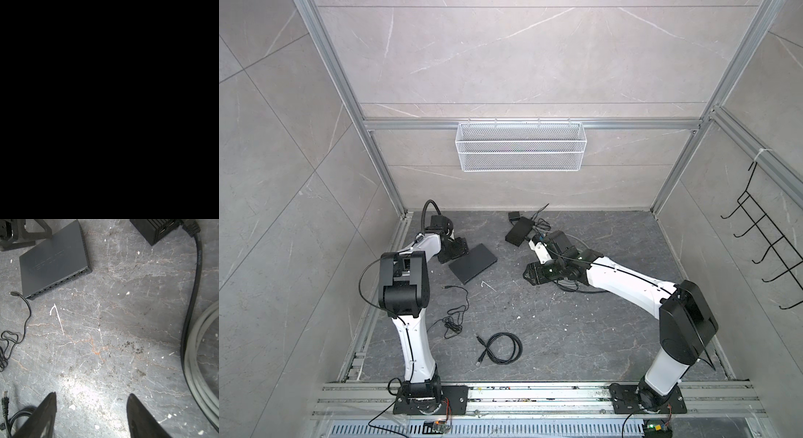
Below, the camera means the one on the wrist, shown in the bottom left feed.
To get the tool pointing straight at the thin barrel plug seen at 13,293, which way do I go and by how much? -> Slide 199 millimetres to the left and 20 millimetres up.
To line the hand up with the small black box seen at 151,230, how far left or right, and how far up or down? -> 92 millimetres to the right and 128 millimetres up should do it.
what's the forward distance to the small black box seen at 151,230 from the fingertips along the gripper's axis -> 163 millimetres from the fingertips.
Would the thin barrel plug seen at 13,293 remain out ahead of the end effector after it moves 400 millimetres forward? -> no
